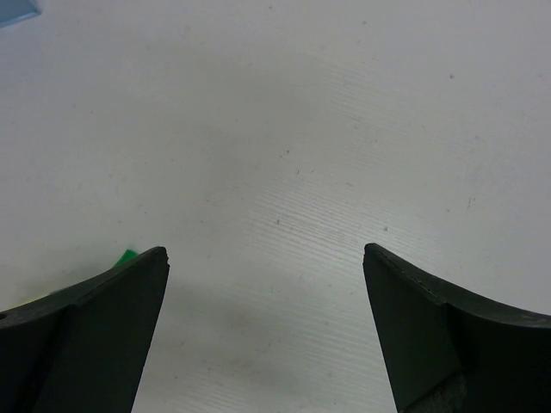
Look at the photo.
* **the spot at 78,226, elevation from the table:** 0.0 inches
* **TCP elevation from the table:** 4.7 inches
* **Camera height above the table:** 10.6 inches
